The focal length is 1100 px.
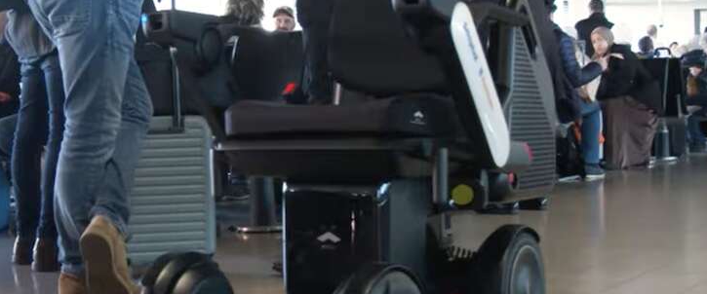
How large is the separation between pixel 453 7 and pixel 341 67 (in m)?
0.51

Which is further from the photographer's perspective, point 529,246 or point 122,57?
point 122,57

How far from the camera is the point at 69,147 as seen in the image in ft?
9.10

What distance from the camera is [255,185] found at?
489cm

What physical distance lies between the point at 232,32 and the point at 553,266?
4.67 feet

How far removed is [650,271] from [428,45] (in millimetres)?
1669

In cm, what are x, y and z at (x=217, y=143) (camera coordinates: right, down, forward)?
(-30, -1, 243)

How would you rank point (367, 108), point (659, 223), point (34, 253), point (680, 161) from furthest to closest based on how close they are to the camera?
point (680, 161), point (659, 223), point (34, 253), point (367, 108)

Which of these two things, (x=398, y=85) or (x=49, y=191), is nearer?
(x=398, y=85)

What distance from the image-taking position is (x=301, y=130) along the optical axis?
6.80 ft

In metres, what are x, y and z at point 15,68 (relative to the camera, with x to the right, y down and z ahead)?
(-1.63, -0.38, 5.18)

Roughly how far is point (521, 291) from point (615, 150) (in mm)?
6930

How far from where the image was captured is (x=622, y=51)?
29.7ft

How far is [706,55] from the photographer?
1107 centimetres

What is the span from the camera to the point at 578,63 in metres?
8.14

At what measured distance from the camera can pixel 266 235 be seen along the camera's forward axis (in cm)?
469

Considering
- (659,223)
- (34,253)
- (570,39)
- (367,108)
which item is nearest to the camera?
(367,108)

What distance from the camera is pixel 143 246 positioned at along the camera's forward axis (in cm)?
356

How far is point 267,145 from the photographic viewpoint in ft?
6.98

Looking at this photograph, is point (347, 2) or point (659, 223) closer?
point (347, 2)

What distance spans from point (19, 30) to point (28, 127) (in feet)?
2.27

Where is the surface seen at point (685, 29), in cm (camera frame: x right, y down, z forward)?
(1071, -381, 3693)

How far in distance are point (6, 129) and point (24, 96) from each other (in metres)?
1.02
